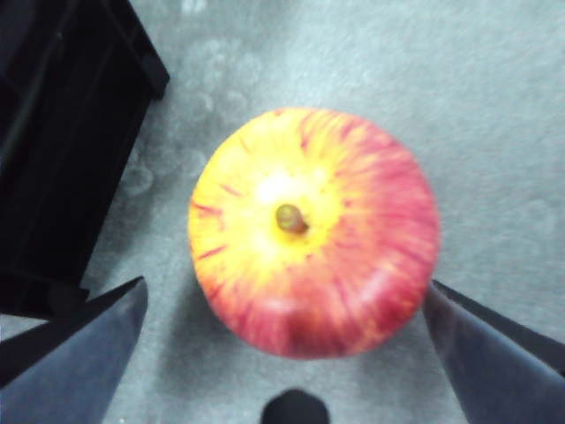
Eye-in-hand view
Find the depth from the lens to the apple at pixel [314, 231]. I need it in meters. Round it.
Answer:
0.10
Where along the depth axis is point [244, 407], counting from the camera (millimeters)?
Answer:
83
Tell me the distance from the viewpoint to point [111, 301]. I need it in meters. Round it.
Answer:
0.10
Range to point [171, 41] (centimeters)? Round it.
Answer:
20
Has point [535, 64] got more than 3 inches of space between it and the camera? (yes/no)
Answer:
Yes
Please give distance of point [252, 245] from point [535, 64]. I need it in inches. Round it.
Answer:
7
